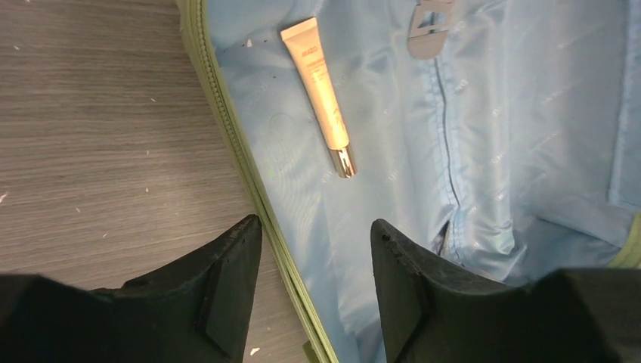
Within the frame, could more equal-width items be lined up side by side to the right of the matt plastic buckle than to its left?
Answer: no
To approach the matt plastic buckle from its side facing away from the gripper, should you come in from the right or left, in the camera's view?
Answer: right
